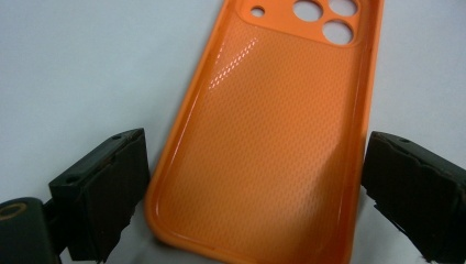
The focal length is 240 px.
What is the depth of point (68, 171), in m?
0.061
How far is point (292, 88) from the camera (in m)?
0.113
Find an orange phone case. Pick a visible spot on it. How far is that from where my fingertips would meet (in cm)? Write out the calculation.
Where the fingertips would meet: pixel (253, 148), depth ≈ 11.4 cm
Orange phone case: pixel (253, 195), depth ≈ 9.6 cm
Ahead = object depth - fingertip depth = 9.6 - 11.4 = -1.8 cm
Right of the fingertips ≈ -0.1 cm
Down from the fingertips ≈ 1.8 cm
Total distance = sqrt(ahead^2 + right^2 + down^2) = sqrt((-1.8)^2 + (-0.1)^2 + 1.8^2) = 2.5 cm
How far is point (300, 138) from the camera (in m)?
0.105
